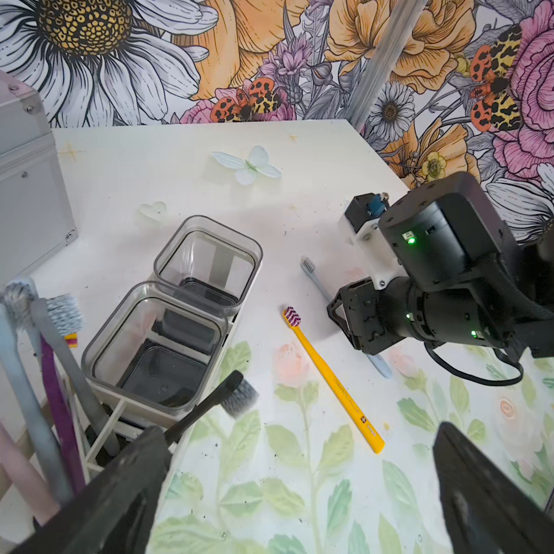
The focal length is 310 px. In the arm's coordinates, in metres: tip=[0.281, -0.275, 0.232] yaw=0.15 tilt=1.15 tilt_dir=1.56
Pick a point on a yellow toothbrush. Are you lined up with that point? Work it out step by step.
Yellow toothbrush: at (289, 314)
Spot straight below the gripper: (212, 495)
Offset right in the image: about 0.061 m
Offset up in the image: about 0.172 m
Image right, in the arm's axes = (cos(yaw), sin(yaw)) = (cos(0.15), sin(0.15)) = (0.989, 0.149)
Image up, in the arm's axes = (-sin(yaw), cos(yaw)) = (-0.149, 0.989)
Move = offset right * image right + offset up * image up = 0.061 * (0.989, 0.149) + 0.172 * (-0.149, 0.989) = (0.035, 0.179) m
New position = tip + move = (0.281, -0.275) + (0.035, 0.179) = (0.316, -0.096) m
Length of the move = sqrt(0.035^2 + 0.179^2) = 0.182 m
Lined up (within 0.02 m)? 0.182 >= 0.02, so no
